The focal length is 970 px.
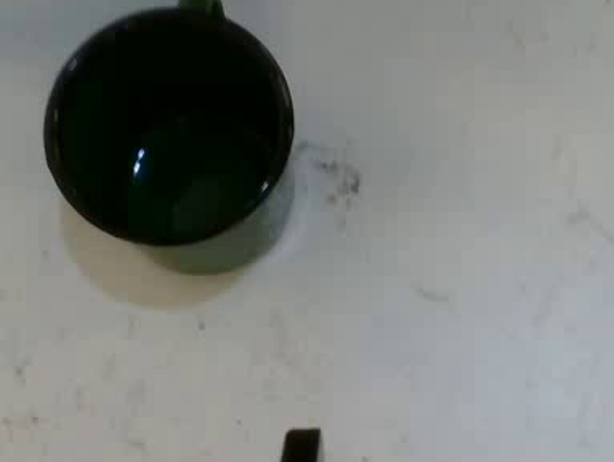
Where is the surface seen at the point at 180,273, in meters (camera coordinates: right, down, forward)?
(-0.055, 0.019, 0.427)

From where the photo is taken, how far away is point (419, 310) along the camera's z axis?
0.41 meters

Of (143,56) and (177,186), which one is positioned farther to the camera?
(177,186)

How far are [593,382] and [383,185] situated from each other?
0.12 metres

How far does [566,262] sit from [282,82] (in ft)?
0.48

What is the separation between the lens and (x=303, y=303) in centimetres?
41.9

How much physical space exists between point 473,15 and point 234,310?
0.17 m

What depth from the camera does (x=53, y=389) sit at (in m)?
0.42

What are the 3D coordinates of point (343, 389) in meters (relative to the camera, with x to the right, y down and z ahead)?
(0.016, 0.067, 0.408)

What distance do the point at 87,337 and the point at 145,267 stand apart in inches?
1.53

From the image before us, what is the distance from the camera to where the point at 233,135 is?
0.44 meters

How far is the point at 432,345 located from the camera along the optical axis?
0.41 metres

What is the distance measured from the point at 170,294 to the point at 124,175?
55mm

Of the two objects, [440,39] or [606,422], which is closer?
[606,422]

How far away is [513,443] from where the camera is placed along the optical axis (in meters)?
0.40

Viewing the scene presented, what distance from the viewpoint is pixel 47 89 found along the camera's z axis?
45.3 centimetres

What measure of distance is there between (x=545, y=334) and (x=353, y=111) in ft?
0.43

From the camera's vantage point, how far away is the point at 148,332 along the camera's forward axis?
42.2 centimetres

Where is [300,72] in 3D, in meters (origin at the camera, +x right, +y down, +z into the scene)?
(-0.003, -0.071, 0.445)

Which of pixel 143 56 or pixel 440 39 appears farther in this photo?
pixel 440 39

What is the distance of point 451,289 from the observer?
16.35 inches
